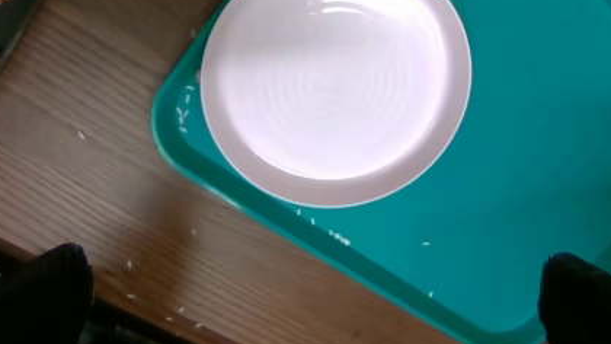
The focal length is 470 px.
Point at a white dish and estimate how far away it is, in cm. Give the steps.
Position in the image: (336, 75)
Endpoints: (201, 77), (470, 77)
Size in the image = 470 - 201 = 269 px
Actual size ≈ 19.1 cm
Depth = focal length · actual size / size in the image = 470 · 19.1 / 269 = 33.4 cm
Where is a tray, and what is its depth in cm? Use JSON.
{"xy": [598, 143], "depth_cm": 38.8}
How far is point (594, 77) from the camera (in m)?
0.367
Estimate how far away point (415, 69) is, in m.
0.342
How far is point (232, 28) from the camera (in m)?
0.315
